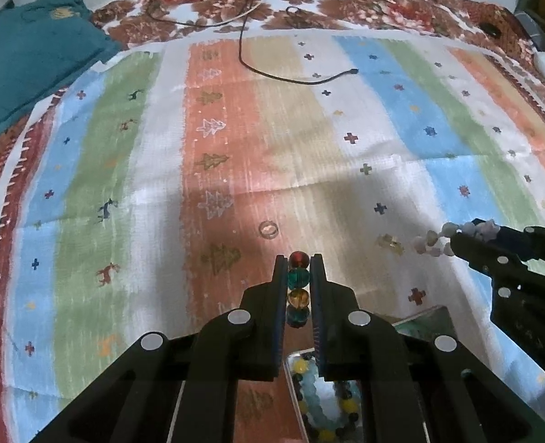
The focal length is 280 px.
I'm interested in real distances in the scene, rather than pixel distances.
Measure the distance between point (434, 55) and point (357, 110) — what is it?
0.37 meters

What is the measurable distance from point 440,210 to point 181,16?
2.384 ft

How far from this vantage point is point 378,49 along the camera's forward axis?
500mm

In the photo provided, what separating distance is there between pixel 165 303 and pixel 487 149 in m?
0.52

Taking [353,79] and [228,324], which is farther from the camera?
[353,79]

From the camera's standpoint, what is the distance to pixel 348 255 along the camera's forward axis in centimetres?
28.6

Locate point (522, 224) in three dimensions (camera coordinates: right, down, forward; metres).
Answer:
(0.366, 0.015, 0.293)

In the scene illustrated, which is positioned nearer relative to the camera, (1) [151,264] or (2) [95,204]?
(1) [151,264]

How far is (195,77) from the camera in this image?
0.43m

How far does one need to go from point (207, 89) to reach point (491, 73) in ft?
2.36

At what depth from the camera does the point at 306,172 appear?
0.34 meters

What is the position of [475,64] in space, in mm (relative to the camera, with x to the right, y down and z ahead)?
(534, -409, 512)

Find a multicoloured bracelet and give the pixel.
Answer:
[298, 290]

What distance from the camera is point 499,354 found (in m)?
0.21

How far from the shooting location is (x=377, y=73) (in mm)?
446

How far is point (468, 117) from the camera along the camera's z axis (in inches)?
15.72

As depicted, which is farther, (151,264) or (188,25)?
(188,25)

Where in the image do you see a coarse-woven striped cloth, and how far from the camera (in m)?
(270, 151), 0.353 m

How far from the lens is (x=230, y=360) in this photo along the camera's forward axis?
65 mm

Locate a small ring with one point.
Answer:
(269, 229)
